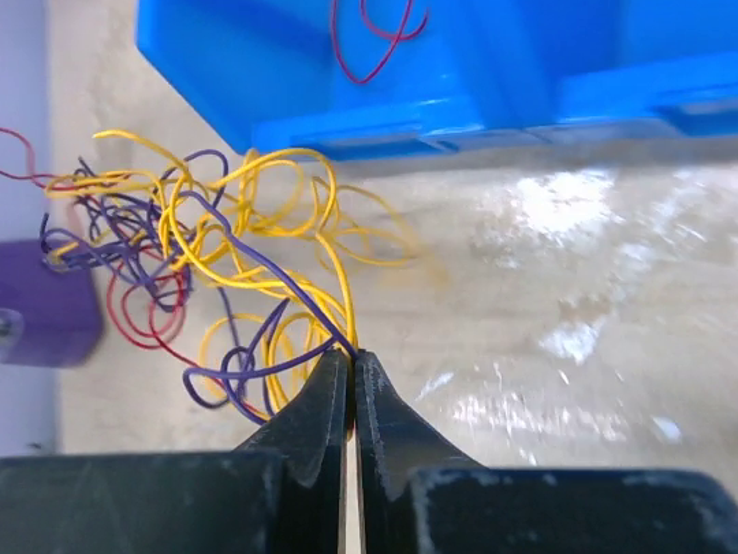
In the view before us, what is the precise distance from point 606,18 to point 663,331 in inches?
4.58

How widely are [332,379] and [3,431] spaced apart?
0.627 meters

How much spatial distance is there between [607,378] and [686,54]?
4.84 inches

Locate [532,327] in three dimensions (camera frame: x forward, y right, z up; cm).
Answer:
(23.4, 7.1, -2.2)

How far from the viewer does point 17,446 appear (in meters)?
0.587

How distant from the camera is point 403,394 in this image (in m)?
0.276

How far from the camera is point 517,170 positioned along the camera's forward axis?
0.785 ft

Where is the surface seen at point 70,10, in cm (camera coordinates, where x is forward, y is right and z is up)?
(54.2, -30.2, 26.9)

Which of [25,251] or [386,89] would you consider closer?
[386,89]

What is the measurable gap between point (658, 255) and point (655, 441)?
0.070 m

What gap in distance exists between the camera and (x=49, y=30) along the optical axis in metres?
0.578

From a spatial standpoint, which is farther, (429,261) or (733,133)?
(429,261)

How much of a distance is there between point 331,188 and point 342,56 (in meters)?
0.078

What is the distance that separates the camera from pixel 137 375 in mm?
451

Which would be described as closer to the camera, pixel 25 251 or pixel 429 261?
pixel 429 261

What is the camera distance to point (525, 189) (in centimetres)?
23.7

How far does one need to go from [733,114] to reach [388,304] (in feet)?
0.553

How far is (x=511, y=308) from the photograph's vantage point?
0.787 feet

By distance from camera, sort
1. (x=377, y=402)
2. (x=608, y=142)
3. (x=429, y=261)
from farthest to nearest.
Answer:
(x=429, y=261) > (x=608, y=142) > (x=377, y=402)

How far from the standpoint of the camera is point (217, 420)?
0.378m

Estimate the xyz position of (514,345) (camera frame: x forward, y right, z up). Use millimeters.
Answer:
(239, 64, -30)

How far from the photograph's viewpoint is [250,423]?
0.355 meters

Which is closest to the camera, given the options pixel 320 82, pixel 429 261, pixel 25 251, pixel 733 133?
pixel 733 133
